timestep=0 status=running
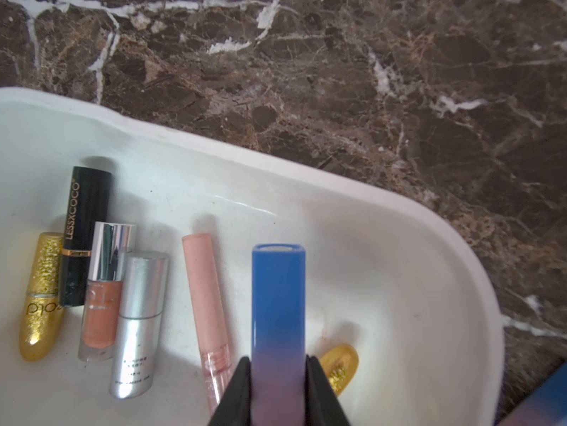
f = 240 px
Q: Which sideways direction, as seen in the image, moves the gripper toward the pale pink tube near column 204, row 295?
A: Left.
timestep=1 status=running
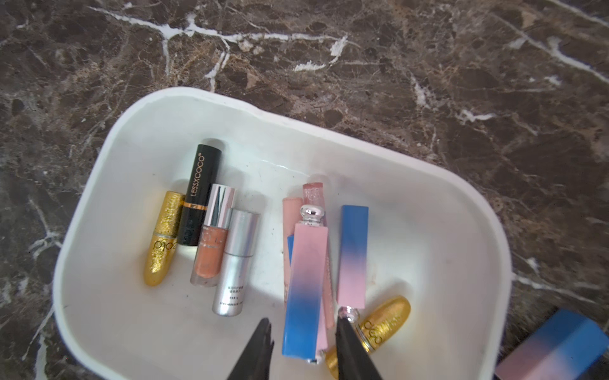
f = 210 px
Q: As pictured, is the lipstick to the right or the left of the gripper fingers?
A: Left.
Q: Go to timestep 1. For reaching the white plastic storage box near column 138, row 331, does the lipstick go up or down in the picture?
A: Down.
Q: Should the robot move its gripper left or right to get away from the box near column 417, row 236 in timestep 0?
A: Left.
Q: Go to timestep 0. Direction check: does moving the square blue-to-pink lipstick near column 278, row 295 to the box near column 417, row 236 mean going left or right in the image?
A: Right.
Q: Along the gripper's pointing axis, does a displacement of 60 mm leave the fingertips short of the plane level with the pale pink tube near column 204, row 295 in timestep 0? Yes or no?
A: No.
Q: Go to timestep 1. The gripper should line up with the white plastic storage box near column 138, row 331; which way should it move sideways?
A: Left.
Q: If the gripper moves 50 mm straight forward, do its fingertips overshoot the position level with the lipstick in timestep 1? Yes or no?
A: No.
